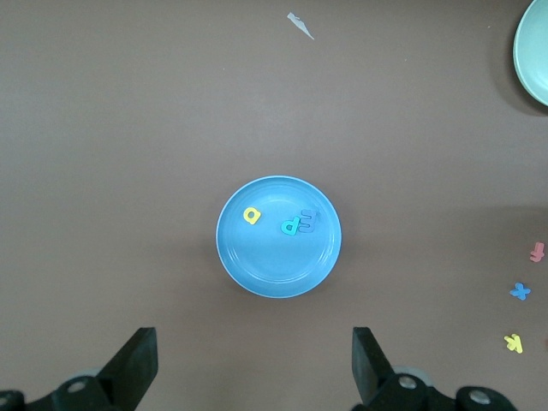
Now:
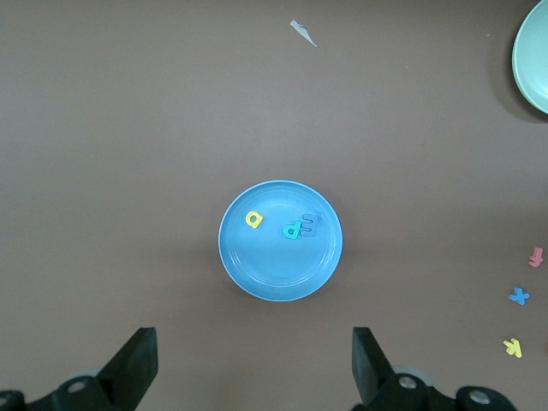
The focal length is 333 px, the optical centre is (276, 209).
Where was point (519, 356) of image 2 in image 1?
[520, 352]
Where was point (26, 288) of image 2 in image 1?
[24, 286]
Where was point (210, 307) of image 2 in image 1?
[208, 304]
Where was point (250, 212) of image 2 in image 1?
[248, 208]
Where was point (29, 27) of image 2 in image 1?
[22, 22]
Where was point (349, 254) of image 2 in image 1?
[348, 250]
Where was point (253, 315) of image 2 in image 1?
[252, 312]
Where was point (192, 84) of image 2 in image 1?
[188, 79]
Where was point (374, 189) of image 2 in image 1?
[373, 184]
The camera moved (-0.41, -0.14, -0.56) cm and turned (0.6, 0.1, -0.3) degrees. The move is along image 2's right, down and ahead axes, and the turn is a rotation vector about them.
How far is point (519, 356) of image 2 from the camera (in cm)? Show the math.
In image 1: (520, 352)
Lens distortion: small
Without the rotation = (520, 352) rotated by (-0.6, -0.1, 0.3) degrees = (519, 357)
Parallax in y = 357 - 356 = 1 px, too small to triangulate
Estimated depth ≈ 57.9 cm
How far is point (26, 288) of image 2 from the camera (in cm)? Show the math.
In image 1: (24, 286)
Lens distortion: small
Without the rotation = (24, 286) rotated by (-0.6, -0.1, 0.3) degrees = (22, 288)
Parallax in x = 22 - 26 = -4 px, too small to triangulate
Estimated depth ≈ 56.2 cm
